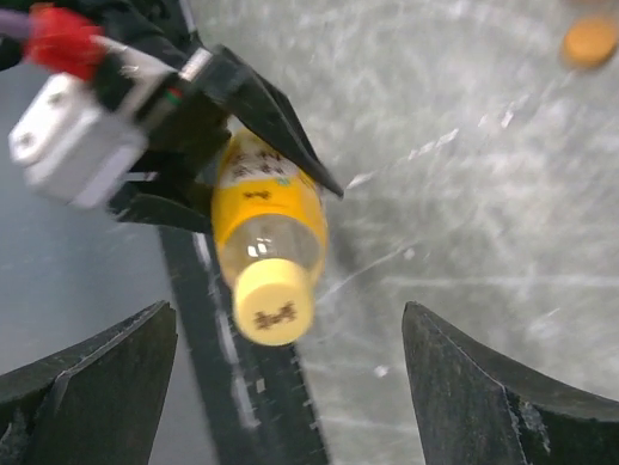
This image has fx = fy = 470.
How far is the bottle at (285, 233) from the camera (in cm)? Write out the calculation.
True size: about 5.3 cm
Endpoints: (215, 242), (326, 228)
Size in the image = sqrt((326 - 215)^2 + (242 - 228)^2) = 112 px
Depth = focal length * true size / size in the image = 470 * 5.3 / 112 = 22.2 cm
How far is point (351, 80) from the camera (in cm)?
47.1
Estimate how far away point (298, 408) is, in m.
0.440
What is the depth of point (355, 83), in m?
0.469
